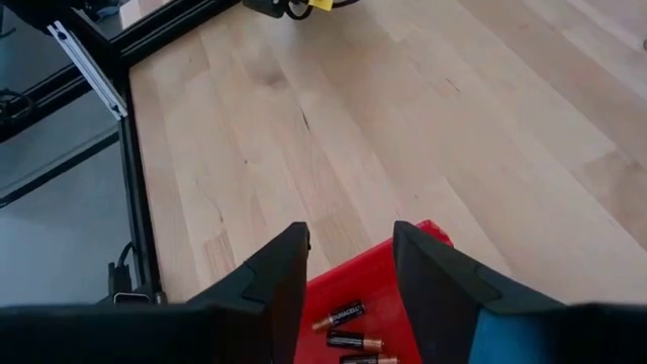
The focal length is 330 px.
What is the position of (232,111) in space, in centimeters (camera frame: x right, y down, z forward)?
(-12.2, -9.5, 44.7)

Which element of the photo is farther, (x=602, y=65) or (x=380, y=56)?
(x=380, y=56)

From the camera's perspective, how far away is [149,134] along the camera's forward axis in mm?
480

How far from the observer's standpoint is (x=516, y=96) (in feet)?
1.111

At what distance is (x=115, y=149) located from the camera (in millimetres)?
514

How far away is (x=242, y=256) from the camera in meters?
0.357

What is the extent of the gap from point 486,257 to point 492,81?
7.50 inches

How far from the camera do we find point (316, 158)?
1.241 feet

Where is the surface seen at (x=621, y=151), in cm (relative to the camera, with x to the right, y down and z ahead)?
(26.6, -2.7, 29.0)

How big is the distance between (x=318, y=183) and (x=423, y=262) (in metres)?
0.285

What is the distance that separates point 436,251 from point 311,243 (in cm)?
26.5

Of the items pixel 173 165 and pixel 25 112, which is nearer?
pixel 173 165

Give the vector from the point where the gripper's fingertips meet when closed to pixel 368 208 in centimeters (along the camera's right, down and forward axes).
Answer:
(3.7, 0.9, 22.7)

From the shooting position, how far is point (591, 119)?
1.009ft

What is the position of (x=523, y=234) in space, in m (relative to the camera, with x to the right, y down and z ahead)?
(0.176, 0.046, 0.286)

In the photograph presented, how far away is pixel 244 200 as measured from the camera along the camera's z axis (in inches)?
15.14

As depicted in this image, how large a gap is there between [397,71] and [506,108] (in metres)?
0.128

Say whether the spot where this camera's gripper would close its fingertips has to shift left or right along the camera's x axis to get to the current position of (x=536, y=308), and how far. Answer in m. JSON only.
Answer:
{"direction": "right", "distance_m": 0.026}

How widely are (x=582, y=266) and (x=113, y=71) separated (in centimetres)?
67.4

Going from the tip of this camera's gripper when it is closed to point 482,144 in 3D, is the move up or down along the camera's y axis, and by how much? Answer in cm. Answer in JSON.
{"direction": "up", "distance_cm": 5.6}

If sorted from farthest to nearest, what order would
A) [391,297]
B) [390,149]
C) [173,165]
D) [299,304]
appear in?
[173,165] > [390,149] > [391,297] > [299,304]

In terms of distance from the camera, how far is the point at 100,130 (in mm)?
535

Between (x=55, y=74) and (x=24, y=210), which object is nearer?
(x=55, y=74)

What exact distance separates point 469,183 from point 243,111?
0.294 metres

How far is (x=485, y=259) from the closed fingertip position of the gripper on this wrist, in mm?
228

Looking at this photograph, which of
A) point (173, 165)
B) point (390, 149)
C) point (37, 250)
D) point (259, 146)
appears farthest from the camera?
point (37, 250)

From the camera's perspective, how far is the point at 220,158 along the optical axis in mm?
420
